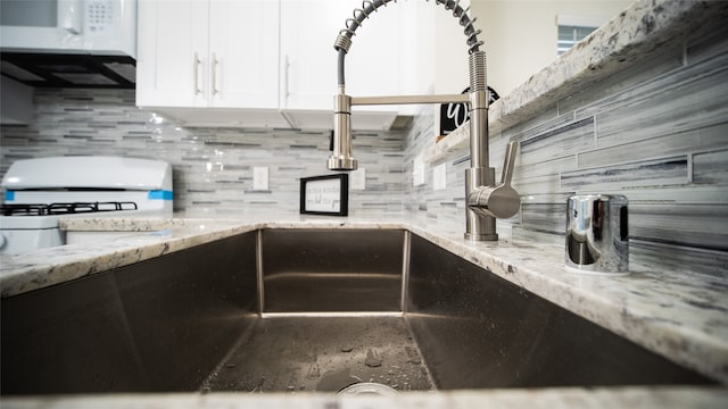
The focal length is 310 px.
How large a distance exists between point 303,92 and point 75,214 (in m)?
1.02

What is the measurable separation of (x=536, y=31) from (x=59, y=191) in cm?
234

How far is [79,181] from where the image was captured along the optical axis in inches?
60.7

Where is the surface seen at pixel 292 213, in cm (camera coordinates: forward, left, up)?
(170, 39, -5)

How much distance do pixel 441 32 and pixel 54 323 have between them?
4.32 ft

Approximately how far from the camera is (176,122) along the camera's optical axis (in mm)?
1740

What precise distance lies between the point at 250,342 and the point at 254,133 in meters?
1.37

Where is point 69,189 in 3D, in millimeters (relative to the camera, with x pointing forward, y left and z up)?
(1549, 1472, 77)

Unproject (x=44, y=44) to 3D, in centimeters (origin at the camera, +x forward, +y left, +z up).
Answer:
(138, 143, 71)

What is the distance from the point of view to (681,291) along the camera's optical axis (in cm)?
24

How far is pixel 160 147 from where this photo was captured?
5.90ft

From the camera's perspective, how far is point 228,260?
29.2 inches

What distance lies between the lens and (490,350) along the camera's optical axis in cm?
39

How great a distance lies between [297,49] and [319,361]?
1397 mm

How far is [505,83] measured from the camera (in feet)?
4.19

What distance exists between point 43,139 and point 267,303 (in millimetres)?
1896

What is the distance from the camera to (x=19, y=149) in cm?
179

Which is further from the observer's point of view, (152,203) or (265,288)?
(152,203)

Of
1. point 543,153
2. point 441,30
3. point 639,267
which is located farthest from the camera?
point 441,30

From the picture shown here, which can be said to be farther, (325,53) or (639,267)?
(325,53)

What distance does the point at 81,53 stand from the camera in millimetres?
1409

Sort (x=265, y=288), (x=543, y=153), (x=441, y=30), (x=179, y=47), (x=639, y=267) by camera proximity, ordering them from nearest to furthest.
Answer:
(x=639, y=267)
(x=543, y=153)
(x=265, y=288)
(x=441, y=30)
(x=179, y=47)

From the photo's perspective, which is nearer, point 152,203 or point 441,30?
point 441,30
